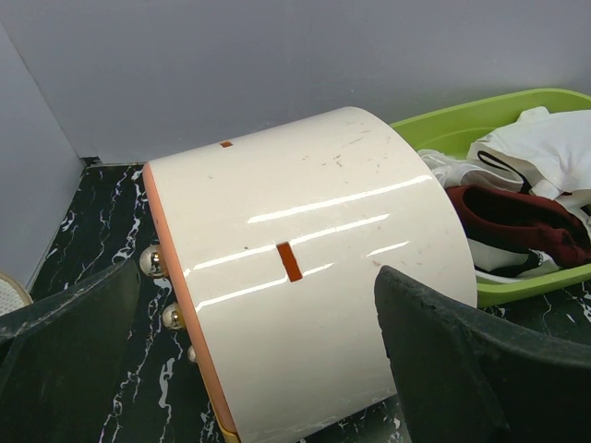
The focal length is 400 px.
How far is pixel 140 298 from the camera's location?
1.561ft

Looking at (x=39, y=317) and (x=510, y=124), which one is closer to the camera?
(x=39, y=317)

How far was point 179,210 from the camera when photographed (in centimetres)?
22.7

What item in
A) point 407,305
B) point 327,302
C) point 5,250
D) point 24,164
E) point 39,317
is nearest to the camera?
point 39,317

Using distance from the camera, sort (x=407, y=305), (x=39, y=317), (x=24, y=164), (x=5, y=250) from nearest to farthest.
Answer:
(x=39, y=317), (x=407, y=305), (x=5, y=250), (x=24, y=164)

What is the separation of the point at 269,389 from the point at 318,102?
18.92 inches

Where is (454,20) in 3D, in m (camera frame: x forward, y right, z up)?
(0.531, 0.204, 0.258)

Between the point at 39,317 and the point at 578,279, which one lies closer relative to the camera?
the point at 39,317

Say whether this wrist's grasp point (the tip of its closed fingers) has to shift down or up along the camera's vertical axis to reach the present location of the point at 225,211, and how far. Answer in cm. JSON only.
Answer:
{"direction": "up", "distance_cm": 2.6}

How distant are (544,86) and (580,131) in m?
0.110

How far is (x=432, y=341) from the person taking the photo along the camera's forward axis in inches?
3.95

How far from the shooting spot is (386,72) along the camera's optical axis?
22.80 inches

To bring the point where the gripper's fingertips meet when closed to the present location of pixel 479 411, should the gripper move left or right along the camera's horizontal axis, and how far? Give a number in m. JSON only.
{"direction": "right", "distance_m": 0.051}

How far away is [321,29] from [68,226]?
17.73 inches

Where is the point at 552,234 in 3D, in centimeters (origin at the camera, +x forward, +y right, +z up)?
(39.5, 24.1, -1.3)

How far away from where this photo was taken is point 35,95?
555mm

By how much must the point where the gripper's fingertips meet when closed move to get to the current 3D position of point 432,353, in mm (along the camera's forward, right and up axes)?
(-48, 49, -12)

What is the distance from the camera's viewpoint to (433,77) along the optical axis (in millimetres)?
588

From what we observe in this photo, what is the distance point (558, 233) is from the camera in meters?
0.398

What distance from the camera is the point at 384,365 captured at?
0.800 feet

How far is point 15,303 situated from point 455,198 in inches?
17.77

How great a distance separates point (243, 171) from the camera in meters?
0.251

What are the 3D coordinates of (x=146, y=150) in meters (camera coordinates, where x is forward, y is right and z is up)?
(0.661, -0.254, 0.120)

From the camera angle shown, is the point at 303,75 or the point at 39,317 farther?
the point at 303,75

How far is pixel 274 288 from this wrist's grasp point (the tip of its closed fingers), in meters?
0.065

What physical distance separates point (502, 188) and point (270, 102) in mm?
336

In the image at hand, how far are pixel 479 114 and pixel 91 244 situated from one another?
58.0 cm
